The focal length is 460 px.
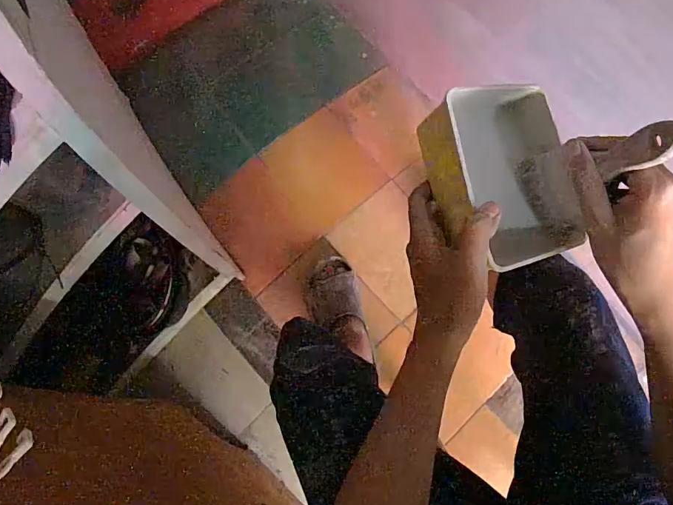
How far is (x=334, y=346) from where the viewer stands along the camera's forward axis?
0.43 meters

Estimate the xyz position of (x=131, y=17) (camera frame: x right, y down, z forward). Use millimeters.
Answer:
(-608, -597, 1025)

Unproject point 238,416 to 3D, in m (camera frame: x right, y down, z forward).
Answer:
(-0.229, 0.339, 0.928)

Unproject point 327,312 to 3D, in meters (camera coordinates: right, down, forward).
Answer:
(-0.020, 0.118, 0.907)

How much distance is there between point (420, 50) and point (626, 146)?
30.18 inches

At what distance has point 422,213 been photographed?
37.7 cm

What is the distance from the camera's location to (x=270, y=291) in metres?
0.96

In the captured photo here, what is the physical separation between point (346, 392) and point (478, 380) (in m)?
0.65

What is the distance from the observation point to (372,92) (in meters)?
1.07

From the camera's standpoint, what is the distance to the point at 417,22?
0.87 m

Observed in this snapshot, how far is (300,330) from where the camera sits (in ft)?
1.48

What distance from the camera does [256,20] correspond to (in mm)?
1063

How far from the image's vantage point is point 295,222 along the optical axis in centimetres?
102.0

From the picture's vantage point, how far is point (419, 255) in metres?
0.37
